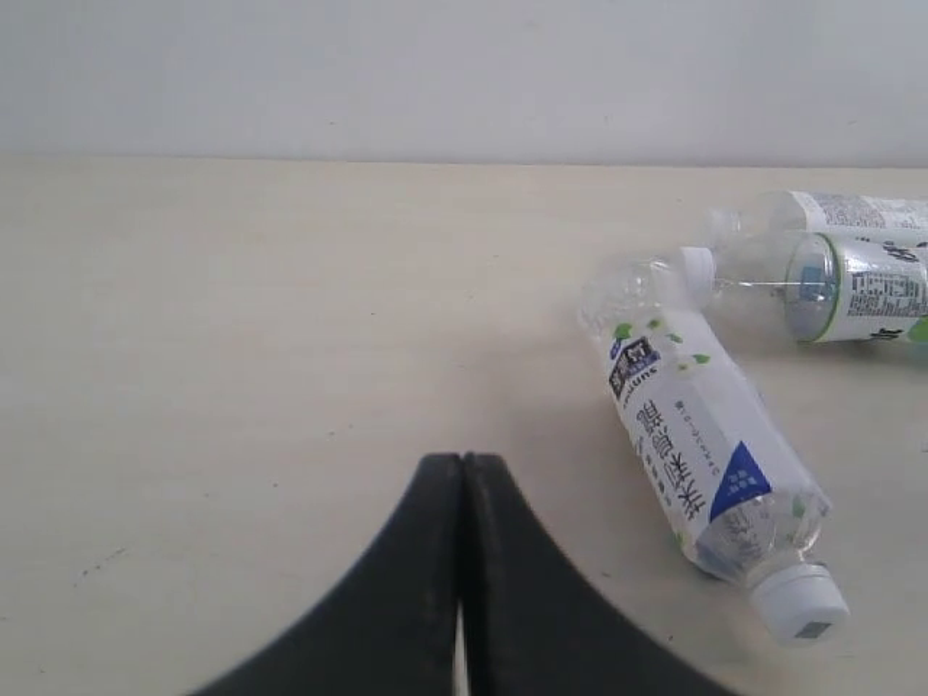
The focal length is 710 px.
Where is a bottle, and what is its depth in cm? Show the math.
Position in the image: (746, 508)
Edges: (657, 492), (769, 419)
Size in pixels = sqrt((769 - 657)^2 + (492 - 419)^2) = 134 px
Actual size ≈ 5.9 cm
Distance = focal length * actual size / size in pixels = 710 * 5.9 / 134 = 31.3 cm
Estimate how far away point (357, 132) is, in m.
0.65
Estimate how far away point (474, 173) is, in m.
0.66
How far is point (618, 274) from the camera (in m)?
0.45
